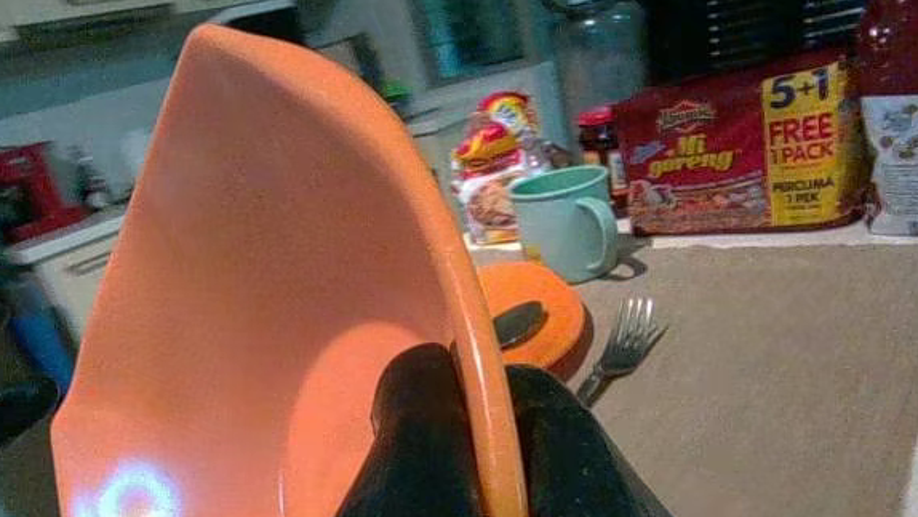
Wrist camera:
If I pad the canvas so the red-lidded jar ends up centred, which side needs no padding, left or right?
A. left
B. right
A.
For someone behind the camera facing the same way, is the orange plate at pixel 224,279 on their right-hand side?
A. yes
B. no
B.
